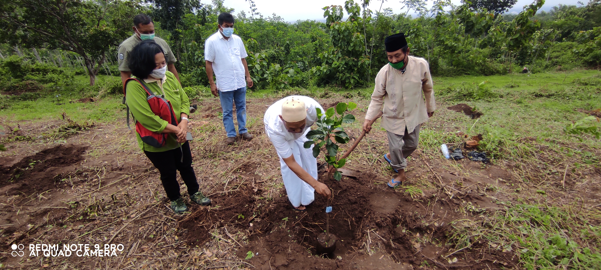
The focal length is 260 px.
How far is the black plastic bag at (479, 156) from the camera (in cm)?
320.5
